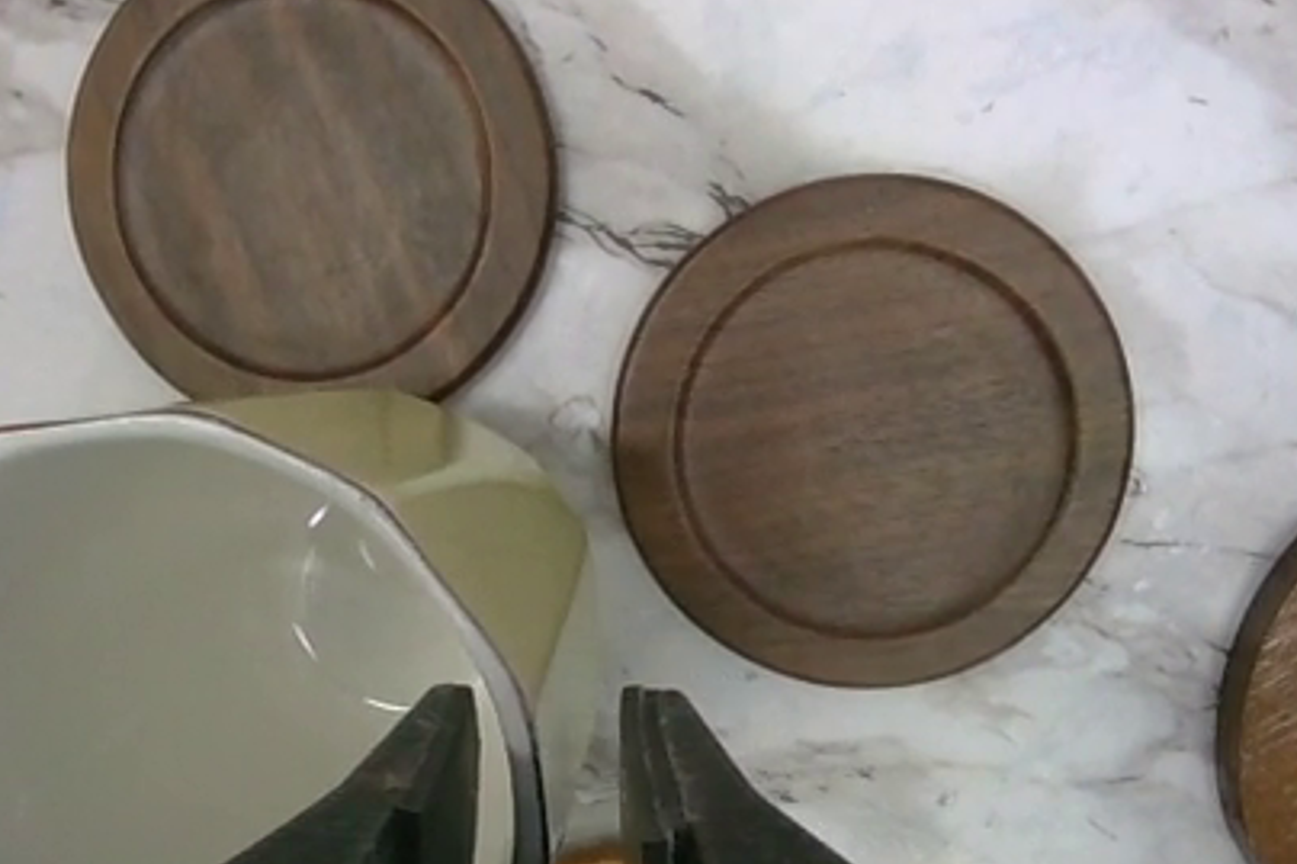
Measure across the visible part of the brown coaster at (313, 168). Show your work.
Actual size ≈ 8.9 cm
Opposite edges: (68, 160), (550, 153)
Size in pixels = sqrt((550 - 68)^2 + (160 - 153)^2) = 482 px
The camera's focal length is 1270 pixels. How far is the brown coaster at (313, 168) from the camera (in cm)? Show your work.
Depth = focal length * actual size / size in pixels = 1270 * 8.9 / 482 = 23.5 cm
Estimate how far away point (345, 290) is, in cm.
22.7
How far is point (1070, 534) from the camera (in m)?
0.219
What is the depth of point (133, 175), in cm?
22.8
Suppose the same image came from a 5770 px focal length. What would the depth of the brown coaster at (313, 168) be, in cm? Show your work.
Depth = focal length * actual size / size in pixels = 5770 * 8.9 / 482 = 106.5 cm
